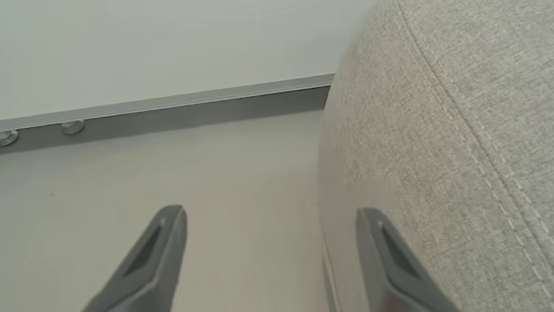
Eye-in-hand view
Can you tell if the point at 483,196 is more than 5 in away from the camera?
yep
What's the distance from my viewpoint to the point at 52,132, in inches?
27.5 in
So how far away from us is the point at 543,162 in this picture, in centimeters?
15.6 cm
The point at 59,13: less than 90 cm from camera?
yep
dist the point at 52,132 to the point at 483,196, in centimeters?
70.3 cm
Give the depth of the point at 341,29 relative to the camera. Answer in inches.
22.7 in
